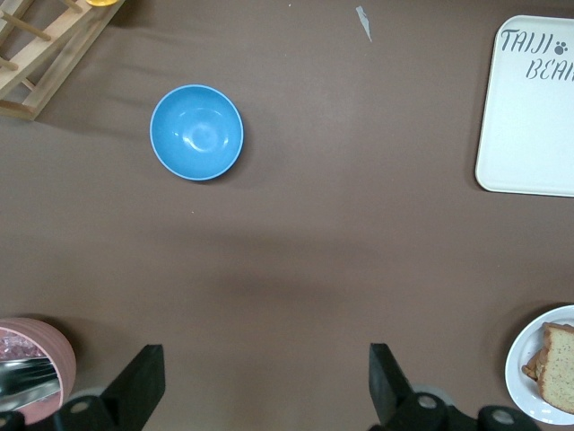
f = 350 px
What planar move lines the claw up with the blue bowl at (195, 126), no forward motion? Answer in millimeters. Shift 134 millimeters to the left and 172 millimeters up.
